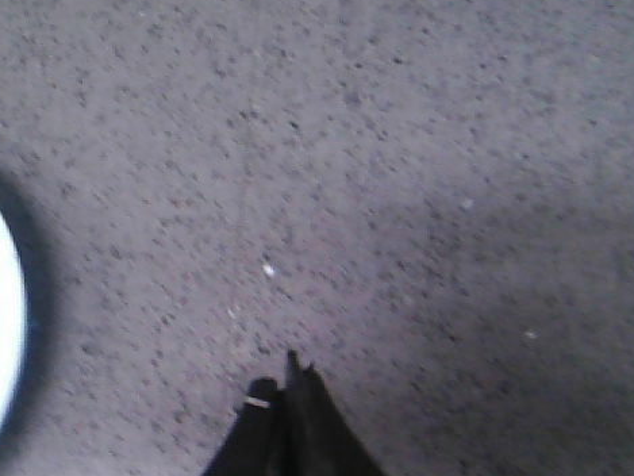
Prompt: What's the z-distance of the surface at (456,148) from the camera? [cm] Format: JSON
Response: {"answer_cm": 26.8}

Prompt: Find the depth of the surface at (162,267). [cm] Format: JSON
Response: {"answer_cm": 26.1}

Prompt: Say how far the surface at (229,52) is from the surface at (162,267). [cm] Format: JSON
Response: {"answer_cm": 9.7}

Prompt: Is the surface at (300,150) less than 40 cm out from the lens? Format: JSON
Response: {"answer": true}

